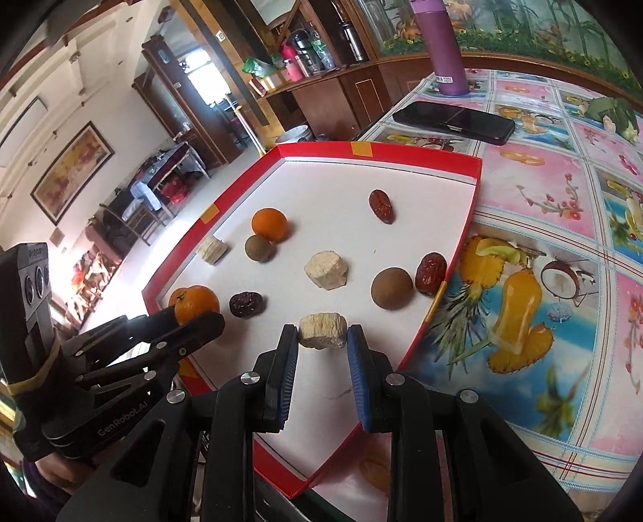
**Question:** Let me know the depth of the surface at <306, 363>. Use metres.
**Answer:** Maybe 0.147 m.

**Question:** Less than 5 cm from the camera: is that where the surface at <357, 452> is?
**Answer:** no

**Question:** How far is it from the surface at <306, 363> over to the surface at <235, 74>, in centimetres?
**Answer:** Close to 227.2 cm.

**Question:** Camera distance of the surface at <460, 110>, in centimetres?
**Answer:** Estimated at 25.2 cm.

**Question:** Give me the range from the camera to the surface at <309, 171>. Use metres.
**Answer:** Close to 0.279 m.

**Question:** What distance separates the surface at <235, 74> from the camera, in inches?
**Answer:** It's roughly 59.2 in from the lens.

